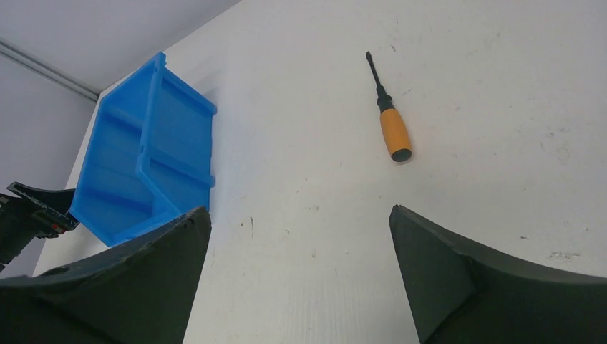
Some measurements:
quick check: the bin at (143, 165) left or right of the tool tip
Left.
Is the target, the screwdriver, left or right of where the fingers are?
Right.
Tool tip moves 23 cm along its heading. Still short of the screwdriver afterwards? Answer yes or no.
No.
